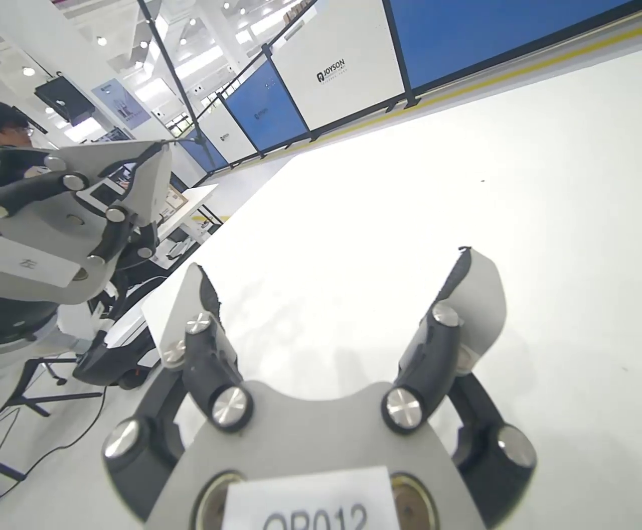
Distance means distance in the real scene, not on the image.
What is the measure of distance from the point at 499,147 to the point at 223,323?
41.5cm

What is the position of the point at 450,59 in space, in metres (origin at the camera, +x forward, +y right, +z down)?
(1.864, 1.044, -1.619)

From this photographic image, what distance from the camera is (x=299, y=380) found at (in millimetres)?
200

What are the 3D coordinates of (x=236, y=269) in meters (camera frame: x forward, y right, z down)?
(0.394, -0.153, 0.025)

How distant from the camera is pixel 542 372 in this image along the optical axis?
0.130 metres

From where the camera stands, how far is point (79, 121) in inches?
164.58

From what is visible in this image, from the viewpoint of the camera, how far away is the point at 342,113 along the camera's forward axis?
8.852ft

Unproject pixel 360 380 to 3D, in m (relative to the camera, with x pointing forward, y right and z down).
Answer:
(0.175, 0.028, 0.098)

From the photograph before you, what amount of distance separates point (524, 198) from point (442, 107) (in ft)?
7.059

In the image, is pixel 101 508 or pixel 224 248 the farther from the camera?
pixel 101 508

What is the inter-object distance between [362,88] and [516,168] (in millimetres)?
2712

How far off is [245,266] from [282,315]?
15.9 cm

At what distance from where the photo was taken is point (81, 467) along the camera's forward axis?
1.356 m

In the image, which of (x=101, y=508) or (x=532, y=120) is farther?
(x=101, y=508)

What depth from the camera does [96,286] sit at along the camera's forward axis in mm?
149

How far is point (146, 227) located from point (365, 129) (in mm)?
2645

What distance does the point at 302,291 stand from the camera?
0.276 meters

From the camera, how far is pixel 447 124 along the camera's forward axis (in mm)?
368

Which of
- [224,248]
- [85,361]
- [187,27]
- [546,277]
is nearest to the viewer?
[546,277]

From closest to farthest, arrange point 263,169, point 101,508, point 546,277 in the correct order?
point 546,277 → point 101,508 → point 263,169

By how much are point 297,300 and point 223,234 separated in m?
0.361

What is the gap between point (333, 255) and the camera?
291mm

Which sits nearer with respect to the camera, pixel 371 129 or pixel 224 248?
pixel 224 248
